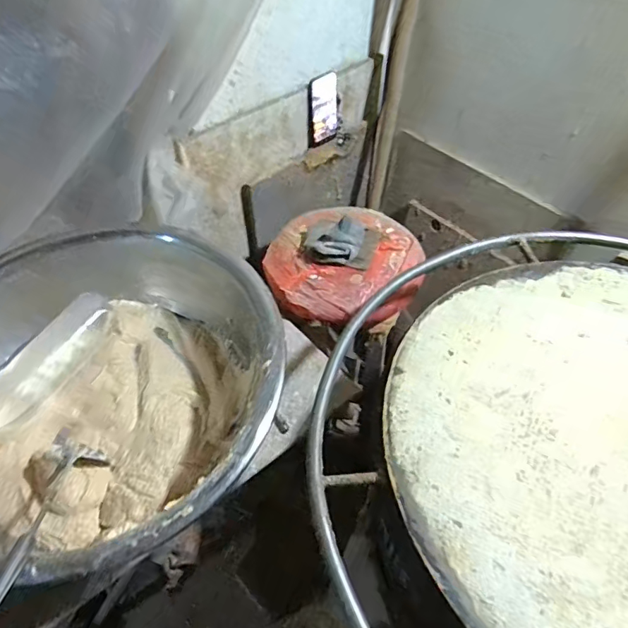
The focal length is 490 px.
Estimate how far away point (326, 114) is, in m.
1.157
